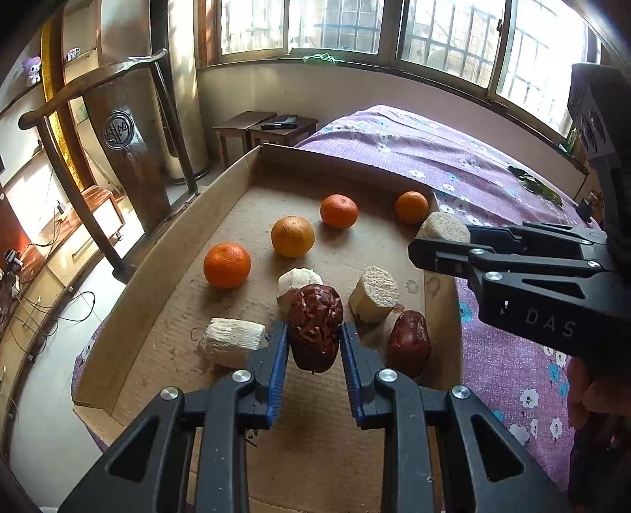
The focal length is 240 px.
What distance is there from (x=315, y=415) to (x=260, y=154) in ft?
0.850

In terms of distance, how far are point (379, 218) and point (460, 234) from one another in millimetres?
117

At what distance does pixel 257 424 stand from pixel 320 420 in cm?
7.0

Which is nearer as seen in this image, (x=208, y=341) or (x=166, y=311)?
(x=208, y=341)

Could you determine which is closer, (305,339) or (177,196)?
(305,339)

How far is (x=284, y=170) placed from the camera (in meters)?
0.265

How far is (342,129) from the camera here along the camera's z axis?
1.358ft

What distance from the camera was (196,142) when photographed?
1486 mm

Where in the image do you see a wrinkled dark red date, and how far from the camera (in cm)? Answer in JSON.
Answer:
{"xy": [314, 324], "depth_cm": 11.2}

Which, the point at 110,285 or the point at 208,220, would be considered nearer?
the point at 208,220

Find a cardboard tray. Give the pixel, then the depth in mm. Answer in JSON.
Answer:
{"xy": [165, 245], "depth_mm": 151}

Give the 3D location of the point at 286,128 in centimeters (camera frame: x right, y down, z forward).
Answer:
(-15.4, -74.8, 116.3)

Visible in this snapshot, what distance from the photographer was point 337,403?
0.419ft

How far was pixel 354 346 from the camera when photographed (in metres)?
0.100

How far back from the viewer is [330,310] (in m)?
0.117

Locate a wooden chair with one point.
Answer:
[118, 130]

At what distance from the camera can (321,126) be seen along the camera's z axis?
134.0cm

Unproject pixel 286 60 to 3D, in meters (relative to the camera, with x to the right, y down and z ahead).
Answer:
(-0.170, -1.235, 1.067)

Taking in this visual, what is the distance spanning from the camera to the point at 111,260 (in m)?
0.468

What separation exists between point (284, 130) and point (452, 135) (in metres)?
0.900
